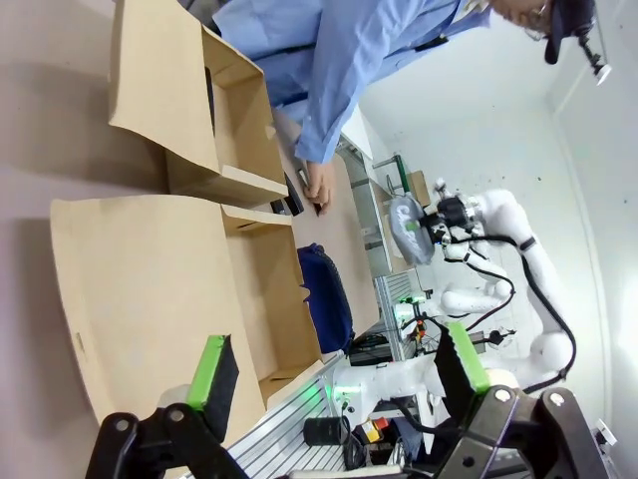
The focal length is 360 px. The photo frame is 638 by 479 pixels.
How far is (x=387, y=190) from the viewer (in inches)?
95.16

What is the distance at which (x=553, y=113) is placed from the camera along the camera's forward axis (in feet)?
9.301

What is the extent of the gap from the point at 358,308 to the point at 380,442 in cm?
52.3

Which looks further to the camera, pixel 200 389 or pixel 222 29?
pixel 222 29

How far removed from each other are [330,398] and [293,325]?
0.544m

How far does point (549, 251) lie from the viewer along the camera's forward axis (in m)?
2.828

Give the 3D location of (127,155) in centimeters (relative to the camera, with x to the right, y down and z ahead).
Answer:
(-22.7, -10.6, 37.9)

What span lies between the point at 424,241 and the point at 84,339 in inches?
37.13

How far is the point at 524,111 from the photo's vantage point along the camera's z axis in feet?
9.664

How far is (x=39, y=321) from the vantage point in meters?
0.241

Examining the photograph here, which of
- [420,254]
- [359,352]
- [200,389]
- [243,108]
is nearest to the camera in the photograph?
[200,389]

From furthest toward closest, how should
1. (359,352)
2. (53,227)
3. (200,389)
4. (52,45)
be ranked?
1. (359,352)
2. (52,45)
3. (53,227)
4. (200,389)

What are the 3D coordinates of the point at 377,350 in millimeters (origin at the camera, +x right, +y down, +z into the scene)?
(366, 660, 2177)

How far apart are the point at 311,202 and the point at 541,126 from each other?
3117 millimetres

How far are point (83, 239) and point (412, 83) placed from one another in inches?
110.45

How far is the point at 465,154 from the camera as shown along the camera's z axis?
317.6cm

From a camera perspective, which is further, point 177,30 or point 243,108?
point 243,108

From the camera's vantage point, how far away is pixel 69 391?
0.816 ft

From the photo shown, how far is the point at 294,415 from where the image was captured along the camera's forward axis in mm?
828

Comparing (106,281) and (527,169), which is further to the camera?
(527,169)

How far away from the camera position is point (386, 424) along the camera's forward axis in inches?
42.93

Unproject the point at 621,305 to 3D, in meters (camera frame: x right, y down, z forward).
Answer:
(2.612, 0.525, 2.303)

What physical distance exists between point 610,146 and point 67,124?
10.789ft
